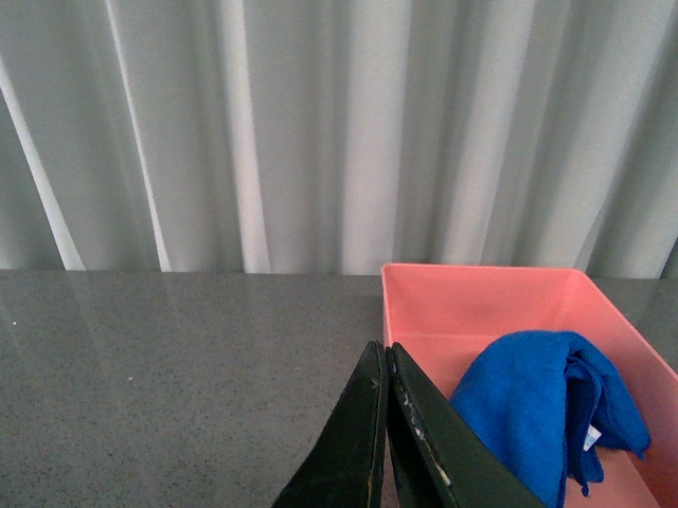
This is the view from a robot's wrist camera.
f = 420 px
From the camera, how far is pixel x=83, y=307?

0.623 m

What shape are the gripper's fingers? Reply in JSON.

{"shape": "tapered, pointed"}

Depth of the bright blue fuzzy microfibre towel near x=541, y=409 from the viewer?

0.337 m

Length of the straight line joining the bright blue fuzzy microfibre towel near x=541, y=409 and pixel x=83, y=307?

0.617 m

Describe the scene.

A robot's dark gripper points at a speckled grey surface with a pale curtain hanging behind it. On the right is an open pinkish-orange container with a crumpled blue cloth inside.

What is the distance between the camera and pixel x=418, y=82?

0.572 m

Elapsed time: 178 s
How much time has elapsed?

178 seconds have elapsed.

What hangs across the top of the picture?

A pale grey curtain

